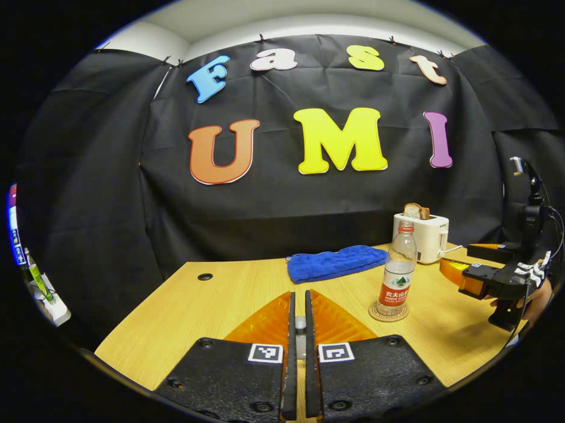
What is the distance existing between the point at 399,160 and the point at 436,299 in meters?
0.592

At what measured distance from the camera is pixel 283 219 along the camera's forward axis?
2.222ft

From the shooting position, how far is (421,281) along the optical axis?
0.385 metres

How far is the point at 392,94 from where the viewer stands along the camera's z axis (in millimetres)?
633

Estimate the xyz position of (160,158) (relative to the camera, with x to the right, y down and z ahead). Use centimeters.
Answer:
(-54.9, -26.5, 69.4)

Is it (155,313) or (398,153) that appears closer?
(155,313)

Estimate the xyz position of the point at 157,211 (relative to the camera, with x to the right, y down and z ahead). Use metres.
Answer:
(-0.560, -0.001, 0.720)

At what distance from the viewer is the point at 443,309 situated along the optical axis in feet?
0.798

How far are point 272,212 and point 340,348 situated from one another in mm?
623

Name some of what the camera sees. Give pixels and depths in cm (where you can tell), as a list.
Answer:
- white toaster (427,235): 45.3 cm
- round coaster (400,313): 28.2 cm
- clear water bottle (397,276)
- folded blue cloth (337,261): 56.6 cm
- wooden table (189,312): 35.6 cm
- small grey knob (300,323): 9.6 cm

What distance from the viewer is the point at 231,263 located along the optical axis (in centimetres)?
68.5

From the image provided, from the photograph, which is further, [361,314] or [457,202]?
[457,202]

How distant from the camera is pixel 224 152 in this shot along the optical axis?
696 millimetres

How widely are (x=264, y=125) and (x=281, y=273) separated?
618 mm

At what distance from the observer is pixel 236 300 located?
0.426 m

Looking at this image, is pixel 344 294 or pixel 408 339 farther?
pixel 344 294

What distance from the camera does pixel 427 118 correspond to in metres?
0.581

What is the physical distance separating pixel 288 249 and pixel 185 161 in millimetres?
588
